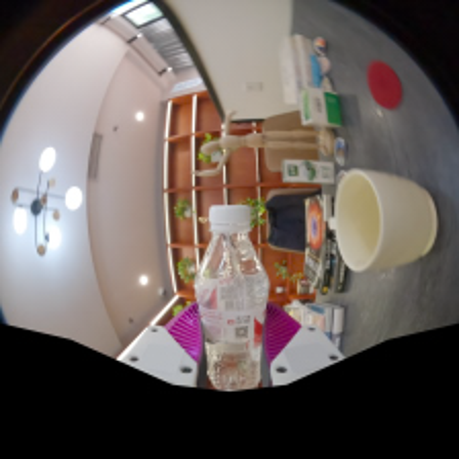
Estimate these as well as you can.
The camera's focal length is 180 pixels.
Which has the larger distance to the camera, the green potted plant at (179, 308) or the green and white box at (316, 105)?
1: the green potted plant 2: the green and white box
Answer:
1: the green potted plant
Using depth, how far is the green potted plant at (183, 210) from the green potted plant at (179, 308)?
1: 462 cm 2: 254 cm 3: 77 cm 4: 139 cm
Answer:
4: 139 cm
